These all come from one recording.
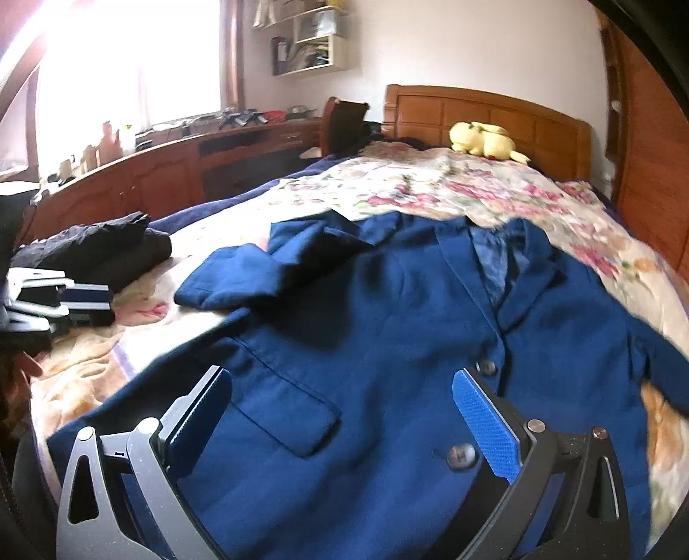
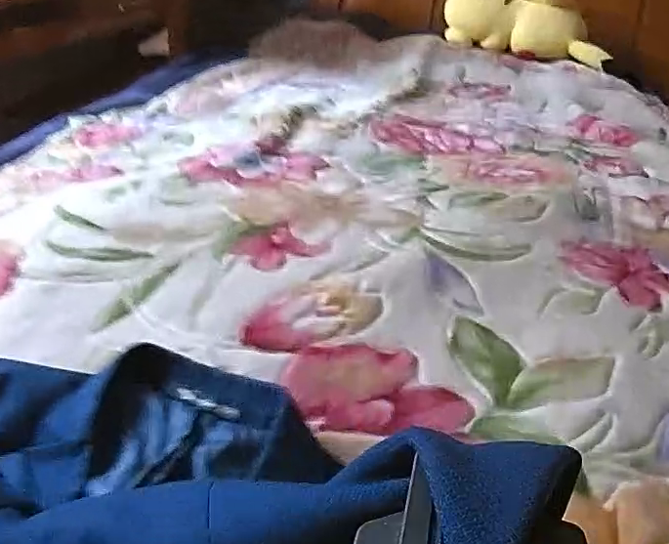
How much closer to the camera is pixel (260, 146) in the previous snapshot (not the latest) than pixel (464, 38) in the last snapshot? 0.282 m
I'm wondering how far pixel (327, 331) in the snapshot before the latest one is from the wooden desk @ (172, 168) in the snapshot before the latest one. 1.061 m
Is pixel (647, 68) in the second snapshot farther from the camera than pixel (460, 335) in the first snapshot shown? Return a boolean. true
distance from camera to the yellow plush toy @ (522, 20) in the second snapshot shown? 1.435 m
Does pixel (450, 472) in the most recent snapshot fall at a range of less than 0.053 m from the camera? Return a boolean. false
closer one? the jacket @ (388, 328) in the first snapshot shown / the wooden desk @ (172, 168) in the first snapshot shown the jacket
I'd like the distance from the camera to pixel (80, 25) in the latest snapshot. 1.445 m
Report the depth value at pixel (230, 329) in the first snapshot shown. 0.218 m
